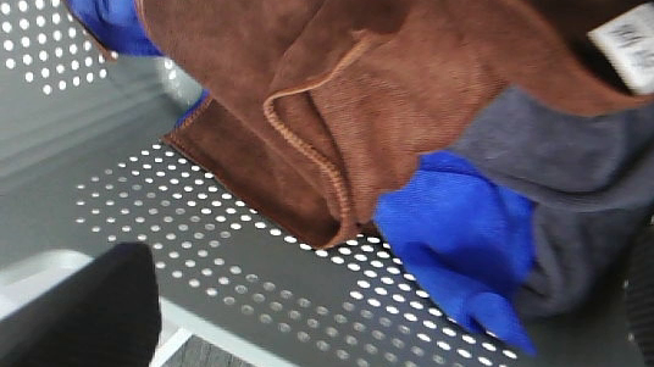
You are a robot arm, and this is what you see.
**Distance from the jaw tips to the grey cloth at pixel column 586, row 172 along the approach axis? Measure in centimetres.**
15.0 cm

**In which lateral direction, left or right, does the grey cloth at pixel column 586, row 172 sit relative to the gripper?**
right

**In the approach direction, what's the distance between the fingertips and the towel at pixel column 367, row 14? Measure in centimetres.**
17.9 cm

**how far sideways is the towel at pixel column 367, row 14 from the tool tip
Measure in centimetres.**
left 0.7 cm

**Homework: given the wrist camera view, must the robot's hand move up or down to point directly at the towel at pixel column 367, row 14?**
up

